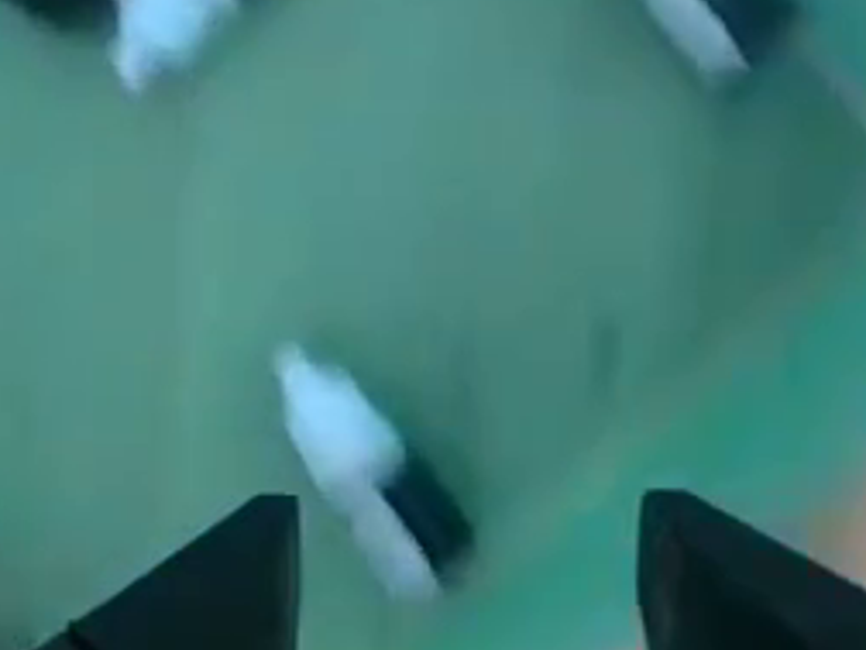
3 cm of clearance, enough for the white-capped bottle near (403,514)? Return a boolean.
True
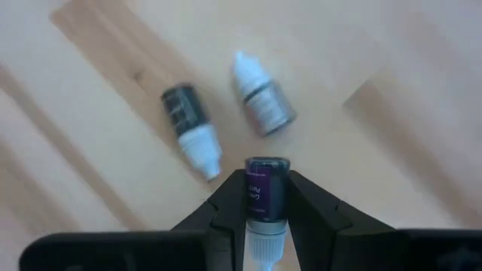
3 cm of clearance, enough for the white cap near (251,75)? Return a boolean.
True
